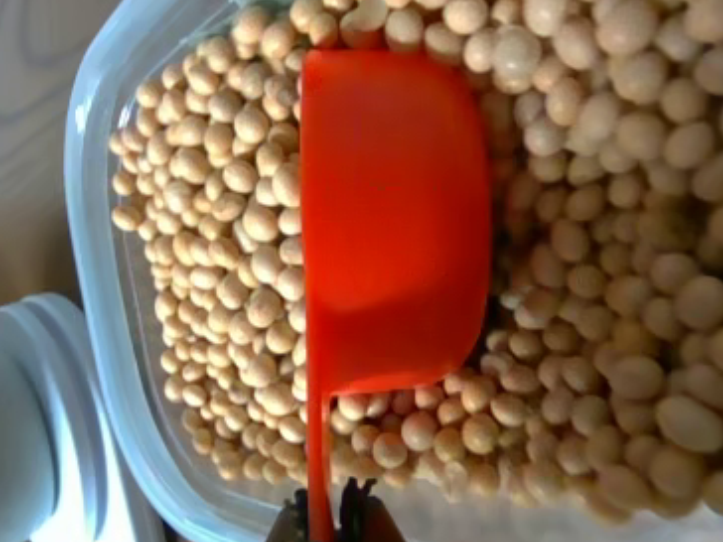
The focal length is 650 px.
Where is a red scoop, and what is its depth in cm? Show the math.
Pixel: (394, 167)
Edge pixels: (306, 308), (483, 304)
Apparent size = sqrt((483 - 306)^2 + (308 - 304)^2) = 177 px
Physical size ≈ 2.8 cm
Distance = focal length * physical size / apparent size = 650 * 2.8 / 177 = 10.3 cm
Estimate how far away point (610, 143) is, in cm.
8.6
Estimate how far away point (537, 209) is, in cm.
9.8
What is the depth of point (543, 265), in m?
0.10
